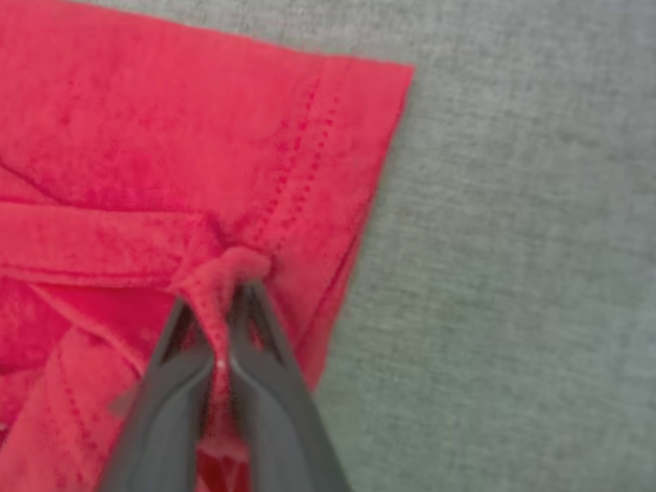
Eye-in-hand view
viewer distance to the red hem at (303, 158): 114 mm
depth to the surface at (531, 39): 120 mm
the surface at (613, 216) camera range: 119 mm
